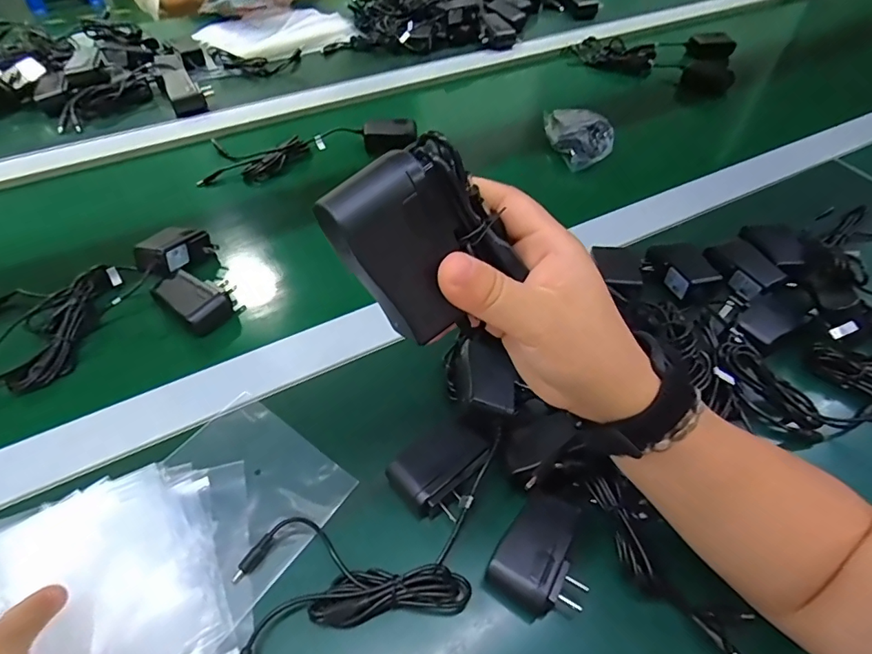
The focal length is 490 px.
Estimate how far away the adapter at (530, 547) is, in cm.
32.6
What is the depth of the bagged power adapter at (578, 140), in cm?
66.7
